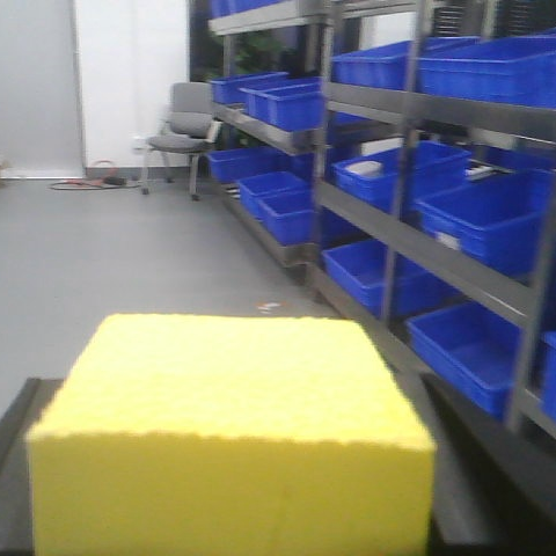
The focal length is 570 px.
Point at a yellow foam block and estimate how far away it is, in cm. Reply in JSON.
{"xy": [231, 430], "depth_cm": 7.0}
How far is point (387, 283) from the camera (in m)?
2.038
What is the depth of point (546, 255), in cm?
124.9
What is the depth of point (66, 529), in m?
0.073
